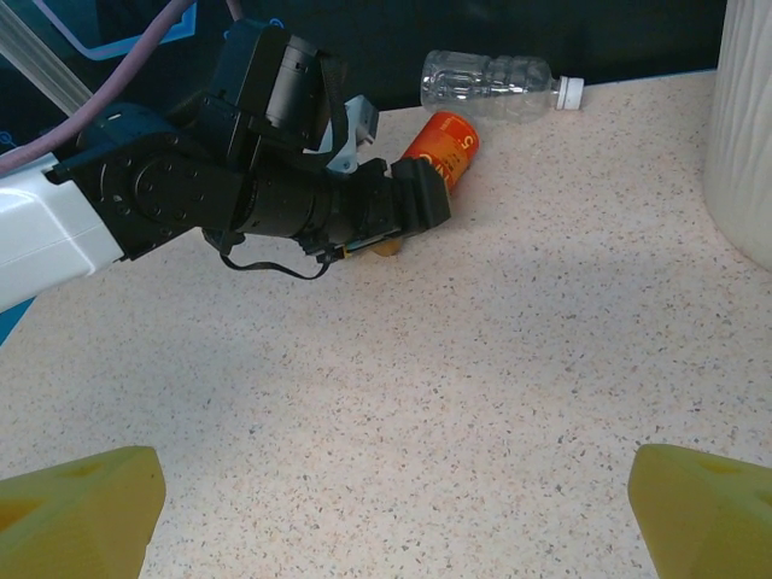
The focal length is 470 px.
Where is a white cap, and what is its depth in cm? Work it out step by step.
Position in the image: (568, 89)
Edges: (567, 110), (572, 77)
Size in the image = sqrt((572 - 567)**2 + (110 - 77)**2) = 33 px
Actual size ~ 3.1 cm
Depth = focal length * actual size / size in the image = 470 * 3.1 / 33 = 44.2 cm
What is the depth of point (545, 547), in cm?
29.0
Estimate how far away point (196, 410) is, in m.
0.45
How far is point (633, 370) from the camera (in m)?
0.33
